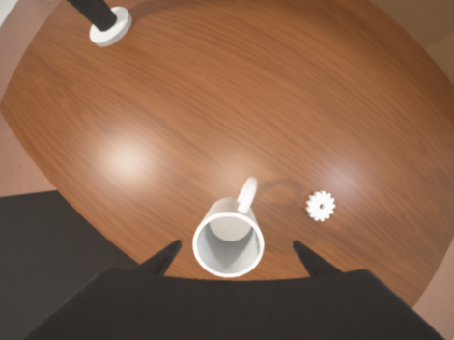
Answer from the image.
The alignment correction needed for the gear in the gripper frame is 11.6 centimeters to the right and 0.6 centimeters up.
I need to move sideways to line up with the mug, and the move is 1.0 centimeters to the left.
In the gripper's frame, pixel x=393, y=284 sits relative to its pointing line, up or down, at 18.2 centimeters down.
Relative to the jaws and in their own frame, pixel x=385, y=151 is 25.9 centimeters to the right, 8.7 centimeters up and 14.6 centimeters forward.
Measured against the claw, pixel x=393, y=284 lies right.
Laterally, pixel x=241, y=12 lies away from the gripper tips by 0.9 centimeters to the right.
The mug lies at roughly 29.9 centimeters from the camera.
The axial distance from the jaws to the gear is 12.9 centimeters.
